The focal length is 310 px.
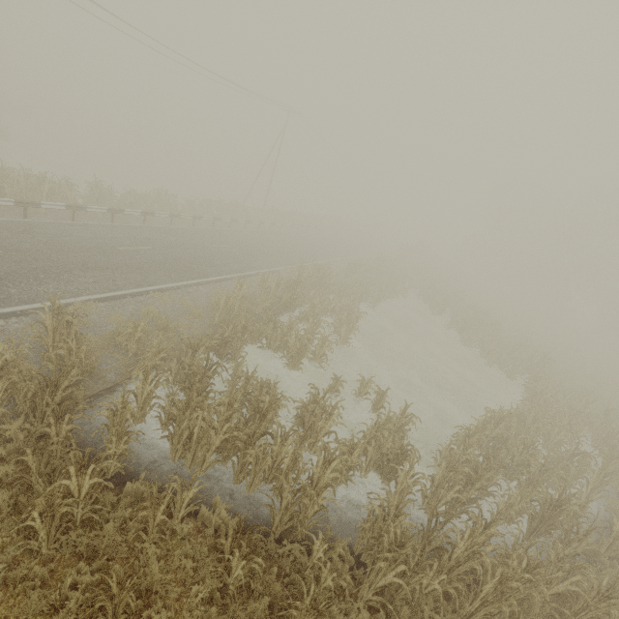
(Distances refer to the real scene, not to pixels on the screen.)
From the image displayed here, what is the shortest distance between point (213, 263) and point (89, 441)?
467 inches

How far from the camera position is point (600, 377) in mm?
24469

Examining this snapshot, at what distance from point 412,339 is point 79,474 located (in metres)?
18.8

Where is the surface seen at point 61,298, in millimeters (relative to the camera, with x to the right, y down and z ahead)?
(-7940, -356, 9906)

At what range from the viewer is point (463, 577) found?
6062mm

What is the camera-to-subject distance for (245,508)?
6520mm

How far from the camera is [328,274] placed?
18688mm

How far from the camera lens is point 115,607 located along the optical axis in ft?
13.8

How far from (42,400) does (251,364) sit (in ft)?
21.9

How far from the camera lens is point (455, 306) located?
25172 millimetres

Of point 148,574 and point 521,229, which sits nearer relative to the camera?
point 148,574

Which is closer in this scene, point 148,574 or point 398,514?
point 148,574

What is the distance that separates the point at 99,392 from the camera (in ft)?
25.4

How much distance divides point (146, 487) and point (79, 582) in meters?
1.44

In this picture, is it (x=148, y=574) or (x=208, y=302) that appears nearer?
(x=148, y=574)

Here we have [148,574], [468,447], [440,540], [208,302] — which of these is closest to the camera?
[148,574]

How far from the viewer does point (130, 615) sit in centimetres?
453

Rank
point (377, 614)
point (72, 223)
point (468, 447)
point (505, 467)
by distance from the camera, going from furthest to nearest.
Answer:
point (72, 223) → point (505, 467) → point (468, 447) → point (377, 614)

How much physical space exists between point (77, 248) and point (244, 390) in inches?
408

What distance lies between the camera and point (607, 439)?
13734mm
